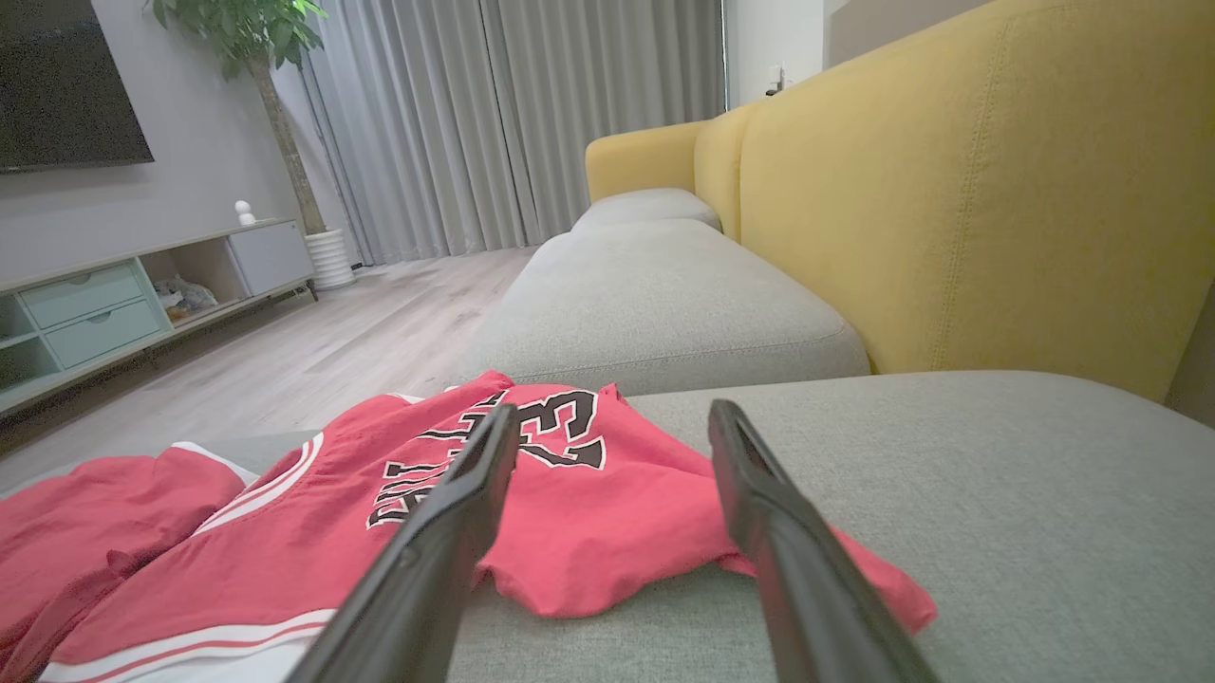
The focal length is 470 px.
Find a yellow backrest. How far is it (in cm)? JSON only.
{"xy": [981, 169], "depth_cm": 42.9}
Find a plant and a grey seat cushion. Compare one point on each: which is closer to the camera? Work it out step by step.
Plant: at (254, 31), depth: about 250.7 cm
Grey seat cushion: at (643, 306), depth: about 66.0 cm
Comparison: 66.0 < 250.7
Closer: grey seat cushion
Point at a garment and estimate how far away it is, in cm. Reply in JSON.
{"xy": [613, 525], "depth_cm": 23.2}
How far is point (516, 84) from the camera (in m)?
3.20
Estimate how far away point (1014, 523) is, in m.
0.22
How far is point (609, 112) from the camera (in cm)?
323.6
